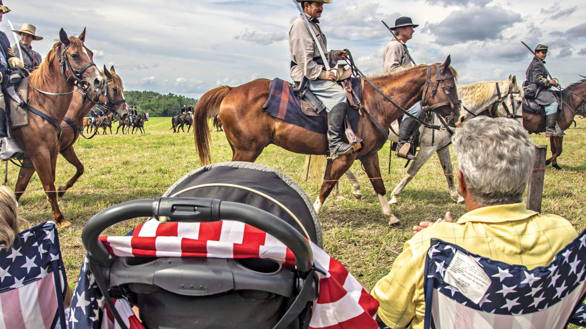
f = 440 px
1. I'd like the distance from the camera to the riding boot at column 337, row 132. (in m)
3.243m
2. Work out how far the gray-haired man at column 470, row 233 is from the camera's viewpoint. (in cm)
131.5cm
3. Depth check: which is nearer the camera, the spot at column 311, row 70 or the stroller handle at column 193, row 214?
The stroller handle at column 193, row 214
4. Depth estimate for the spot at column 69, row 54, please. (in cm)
336.6cm
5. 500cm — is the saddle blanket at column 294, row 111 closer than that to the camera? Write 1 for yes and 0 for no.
1
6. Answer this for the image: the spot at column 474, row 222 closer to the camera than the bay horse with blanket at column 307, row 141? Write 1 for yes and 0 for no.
1
